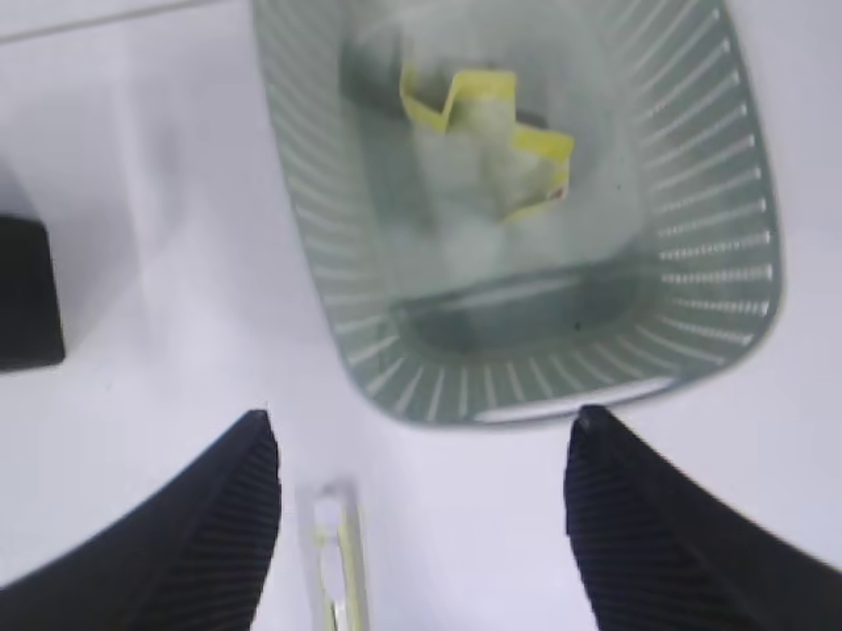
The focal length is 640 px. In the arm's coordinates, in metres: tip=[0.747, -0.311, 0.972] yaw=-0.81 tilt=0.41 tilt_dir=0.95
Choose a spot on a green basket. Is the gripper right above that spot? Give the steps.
Green basket: pixel (330, 263)
Where the gripper would land: (442, 336)
Error right in the image ≈ -0.046 m
Error up in the image ≈ 0.034 m
Image right, in the arm's axes = (cos(yaw), sin(yaw)) = (cos(-0.81), sin(-0.81)) = (0.689, -0.724)
Image up, in the arm's axes = (-sin(yaw), cos(yaw)) = (0.724, 0.689)
Move = error right × image right + error up × image up = -0.046 × (0.689, -0.724) + 0.034 × (0.724, 0.689) = (-0.007, 0.057) m
Target = tip + move = (0.747, -0.311) + (-0.007, 0.057) = (0.740, -0.254) m
Distance to move = √((-0.007)² + 0.057²) = 0.057 m
Lined up (within 0.02 m)? 0.057 ≥ 0.02, so no
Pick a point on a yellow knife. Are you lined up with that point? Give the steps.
Yellow knife: pixel (336, 559)
Where the gripper would land: (442, 336)
Error right in the image ≈ -0.048 m
Error up in the image ≈ -0.100 m
Image right, in the arm's axes = (cos(yaw), sin(yaw)) = (cos(-0.81), sin(-0.81)) = (0.689, -0.724)
Image up, in the arm's axes = (-sin(yaw), cos(yaw)) = (0.724, 0.689)
Move = error right × image right + error up × image up = -0.048 × (0.689, -0.724) + (-0.100) × (0.724, 0.689) = (-0.105, -0.034) m
Target = tip + move = (0.747, -0.311) + (-0.105, -0.034) = (0.642, -0.345) m
Distance to move = √((-0.105)² + (-0.034)²) = 0.110 m
Lined up (within 0.02 m)? 0.110 ≥ 0.02, so no
